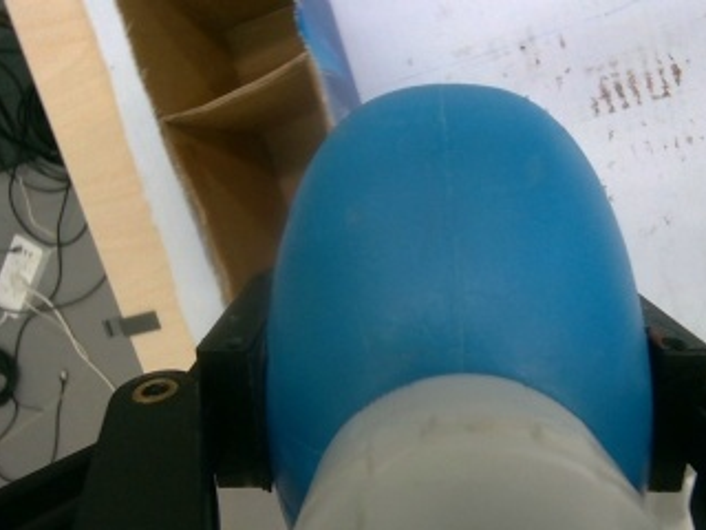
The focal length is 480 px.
Which sits closer to the camera, point (x=38, y=202) or point (x=279, y=38), in this frame? point (x=279, y=38)
Which sits closer to the camera, point (x=120, y=129) or point (x=73, y=369), in this frame? point (x=120, y=129)
Which sits closer to the camera, point (x=360, y=96) or point (x=7, y=60), in this frame? point (x=360, y=96)
